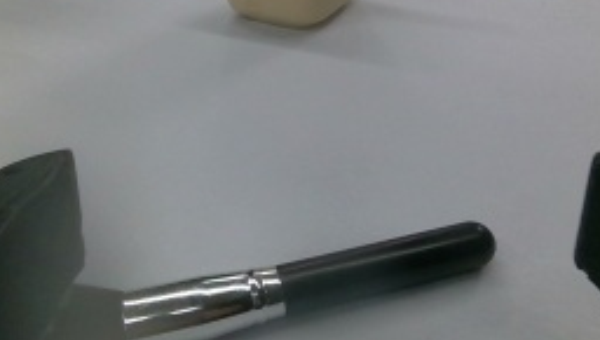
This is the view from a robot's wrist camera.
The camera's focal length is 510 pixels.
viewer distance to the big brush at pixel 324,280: 175 mm
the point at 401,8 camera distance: 372 mm
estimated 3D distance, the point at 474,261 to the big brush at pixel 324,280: 54 mm
